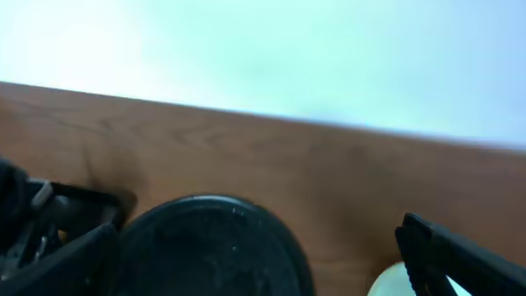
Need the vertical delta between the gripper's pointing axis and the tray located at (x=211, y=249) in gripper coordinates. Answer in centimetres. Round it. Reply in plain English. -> In gripper coordinates, the vertical delta from the gripper's pointing axis to the tray located at (x=211, y=249) is 32 centimeters down.
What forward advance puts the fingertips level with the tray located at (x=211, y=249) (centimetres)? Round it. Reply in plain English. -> The approach depth from the fingertips to the tray located at (x=211, y=249) is about 30 centimeters.
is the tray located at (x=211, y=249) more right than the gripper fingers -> no
